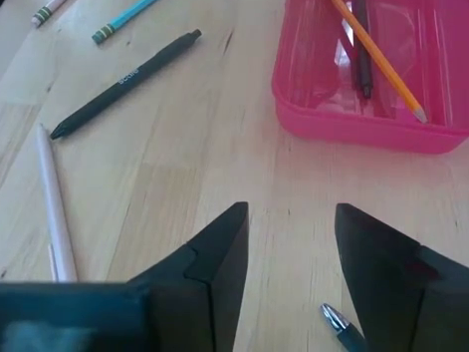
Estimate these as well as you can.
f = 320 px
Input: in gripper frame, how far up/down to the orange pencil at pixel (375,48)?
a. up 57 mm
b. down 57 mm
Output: a. up 57 mm
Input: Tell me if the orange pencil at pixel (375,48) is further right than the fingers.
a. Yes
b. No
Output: a. Yes
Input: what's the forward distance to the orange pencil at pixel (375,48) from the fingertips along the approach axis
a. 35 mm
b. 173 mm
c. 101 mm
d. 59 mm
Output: b. 173 mm
